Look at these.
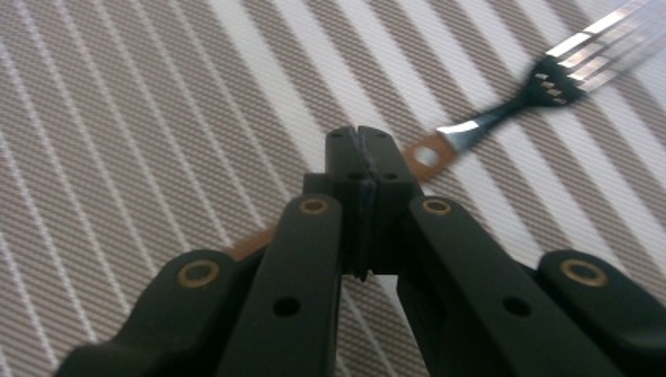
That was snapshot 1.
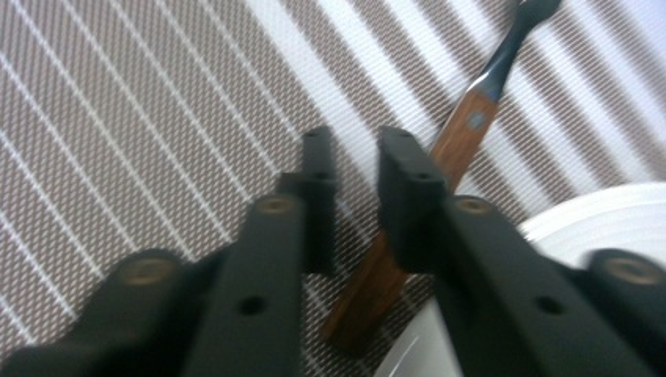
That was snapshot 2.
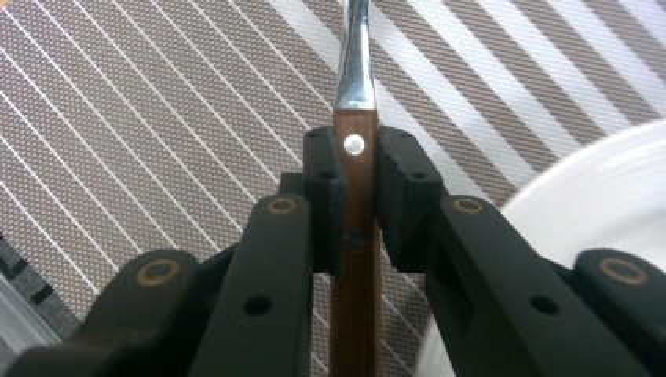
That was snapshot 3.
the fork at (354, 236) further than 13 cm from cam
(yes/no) No.
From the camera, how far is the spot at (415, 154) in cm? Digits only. 9
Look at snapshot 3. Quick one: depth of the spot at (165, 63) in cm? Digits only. 14
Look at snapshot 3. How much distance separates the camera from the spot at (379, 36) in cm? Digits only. 14
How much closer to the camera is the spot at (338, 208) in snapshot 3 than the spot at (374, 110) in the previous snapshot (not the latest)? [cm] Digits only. 4
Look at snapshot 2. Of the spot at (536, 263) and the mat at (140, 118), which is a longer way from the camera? mat at (140, 118)
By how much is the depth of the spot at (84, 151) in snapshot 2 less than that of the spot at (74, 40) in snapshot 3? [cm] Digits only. 4
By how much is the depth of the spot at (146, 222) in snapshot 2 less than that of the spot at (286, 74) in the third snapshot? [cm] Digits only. 4
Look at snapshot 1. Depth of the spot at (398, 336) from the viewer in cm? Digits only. 11
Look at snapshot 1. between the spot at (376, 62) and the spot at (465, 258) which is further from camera spot at (376, 62)
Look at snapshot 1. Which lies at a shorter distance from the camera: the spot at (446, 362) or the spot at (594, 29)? spot at (446, 362)
